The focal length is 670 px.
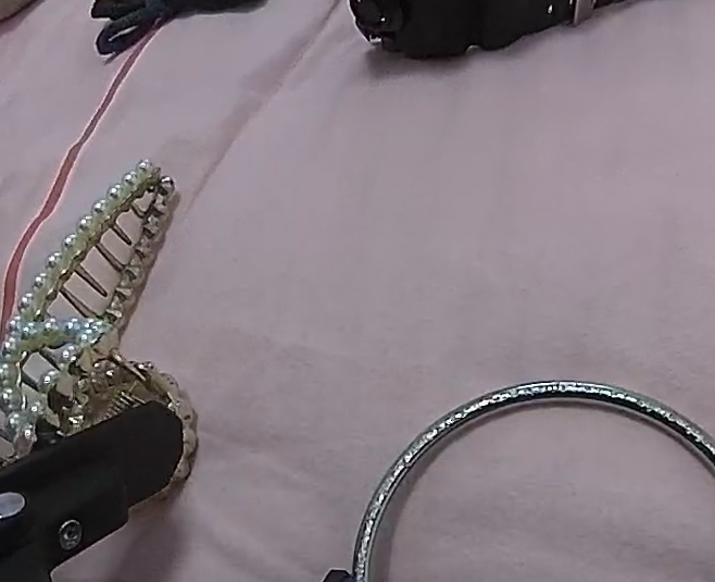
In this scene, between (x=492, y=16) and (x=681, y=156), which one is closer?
(x=681, y=156)

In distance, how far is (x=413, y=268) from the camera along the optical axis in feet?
0.45

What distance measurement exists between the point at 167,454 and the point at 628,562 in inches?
3.45

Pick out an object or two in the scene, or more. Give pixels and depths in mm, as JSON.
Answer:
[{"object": "pink plush bedspread", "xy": [669, 232], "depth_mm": 122}]

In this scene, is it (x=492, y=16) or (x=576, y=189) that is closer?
(x=576, y=189)

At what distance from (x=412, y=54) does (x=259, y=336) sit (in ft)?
0.27

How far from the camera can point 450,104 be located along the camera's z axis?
158 mm

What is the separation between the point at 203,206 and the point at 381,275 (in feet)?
0.18

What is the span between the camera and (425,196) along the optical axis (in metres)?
0.14

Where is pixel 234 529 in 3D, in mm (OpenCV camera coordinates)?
(-25, 43, 120)

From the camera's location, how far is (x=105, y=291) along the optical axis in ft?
0.52

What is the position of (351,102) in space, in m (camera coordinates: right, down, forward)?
(-0.004, -0.048, 0.169)

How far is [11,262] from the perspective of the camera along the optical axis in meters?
0.18

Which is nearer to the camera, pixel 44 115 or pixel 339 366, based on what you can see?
pixel 339 366

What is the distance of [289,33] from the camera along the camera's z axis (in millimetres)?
196

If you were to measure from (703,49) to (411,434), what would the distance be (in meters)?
0.12

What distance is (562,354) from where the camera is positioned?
0.12 m

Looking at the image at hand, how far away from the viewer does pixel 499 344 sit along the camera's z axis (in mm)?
121
